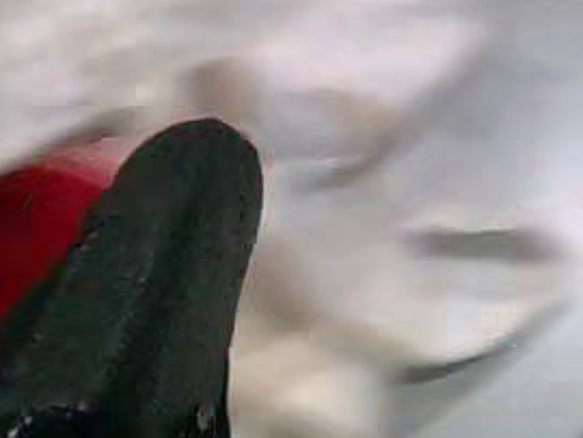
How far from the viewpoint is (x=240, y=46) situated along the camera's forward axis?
1.049 ft

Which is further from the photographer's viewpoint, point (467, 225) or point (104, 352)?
point (467, 225)

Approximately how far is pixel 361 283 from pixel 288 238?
0.083 ft

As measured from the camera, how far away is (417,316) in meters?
0.249

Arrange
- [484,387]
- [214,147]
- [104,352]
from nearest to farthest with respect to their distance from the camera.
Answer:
[104,352] → [214,147] → [484,387]

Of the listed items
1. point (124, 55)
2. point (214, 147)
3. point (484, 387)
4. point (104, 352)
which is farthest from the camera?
point (124, 55)

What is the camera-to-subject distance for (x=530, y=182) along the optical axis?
0.965 ft

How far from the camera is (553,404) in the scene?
23.1 cm

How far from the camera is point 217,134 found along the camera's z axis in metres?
0.094

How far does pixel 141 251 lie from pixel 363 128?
0.195 m

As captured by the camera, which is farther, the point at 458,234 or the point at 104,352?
the point at 458,234

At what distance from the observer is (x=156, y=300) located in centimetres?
6.8

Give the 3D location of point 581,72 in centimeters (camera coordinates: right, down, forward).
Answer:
(11.4, -5.7, 33.5)

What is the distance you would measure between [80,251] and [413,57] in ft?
0.744

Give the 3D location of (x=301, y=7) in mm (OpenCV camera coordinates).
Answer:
(3, -78, 321)

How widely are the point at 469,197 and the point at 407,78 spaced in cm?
4.3

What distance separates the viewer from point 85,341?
0.065 m

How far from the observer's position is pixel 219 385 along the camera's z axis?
92 mm

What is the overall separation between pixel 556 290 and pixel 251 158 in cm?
17.8

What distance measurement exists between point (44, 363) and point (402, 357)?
0.185 m

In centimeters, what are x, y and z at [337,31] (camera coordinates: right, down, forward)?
(1.6, -6.4, 29.7)

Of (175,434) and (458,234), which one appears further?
(458,234)

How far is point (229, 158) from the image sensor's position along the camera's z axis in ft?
0.305
